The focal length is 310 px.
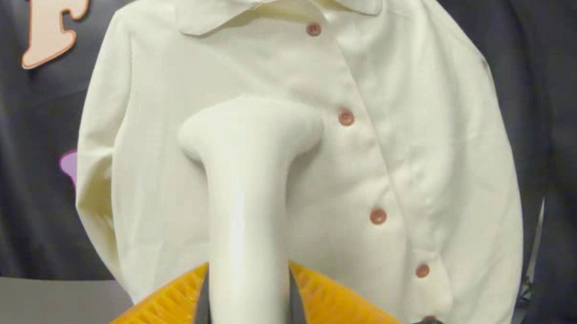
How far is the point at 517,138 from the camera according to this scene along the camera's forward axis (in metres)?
0.662

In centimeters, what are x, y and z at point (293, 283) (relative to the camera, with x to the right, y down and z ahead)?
(0.3, 6.0, 12.5)

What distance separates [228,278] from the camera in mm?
115

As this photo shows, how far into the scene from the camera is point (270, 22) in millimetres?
262

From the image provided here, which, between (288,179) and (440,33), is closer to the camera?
(288,179)

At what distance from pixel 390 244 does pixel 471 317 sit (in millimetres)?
161

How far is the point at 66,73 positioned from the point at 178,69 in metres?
0.482

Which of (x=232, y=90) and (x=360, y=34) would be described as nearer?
(x=232, y=90)

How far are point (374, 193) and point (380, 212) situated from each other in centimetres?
1.9

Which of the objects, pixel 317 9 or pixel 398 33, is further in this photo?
pixel 398 33

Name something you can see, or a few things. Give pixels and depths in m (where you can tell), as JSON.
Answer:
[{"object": "shirt", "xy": [359, 161], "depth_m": 0.258}, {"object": "garment steamer", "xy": [245, 237]}]

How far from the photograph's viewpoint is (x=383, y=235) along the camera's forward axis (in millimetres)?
249

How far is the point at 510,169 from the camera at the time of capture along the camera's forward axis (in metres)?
0.275

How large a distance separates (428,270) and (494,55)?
2.560 feet

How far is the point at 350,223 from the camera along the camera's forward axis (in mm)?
250

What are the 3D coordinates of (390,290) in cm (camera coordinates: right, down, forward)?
(9.1, 12.9, 24.0)

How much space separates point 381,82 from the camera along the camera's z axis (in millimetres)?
277

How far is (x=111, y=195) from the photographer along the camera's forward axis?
230 millimetres
